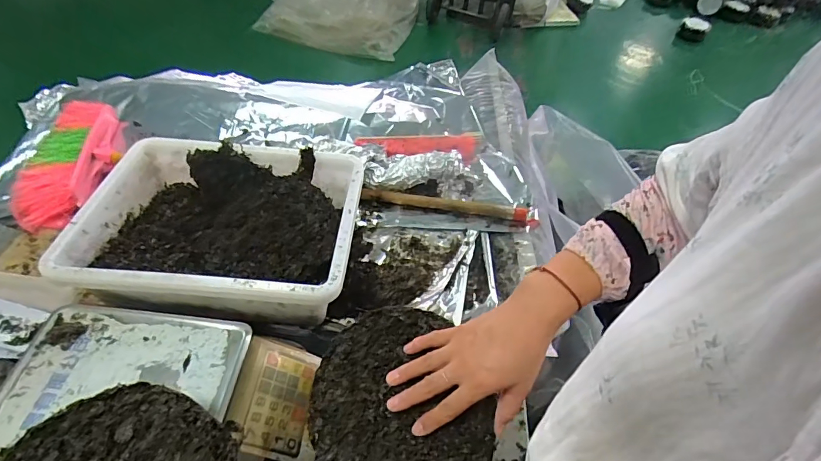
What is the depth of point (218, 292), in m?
0.58
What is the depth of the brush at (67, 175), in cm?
79.7
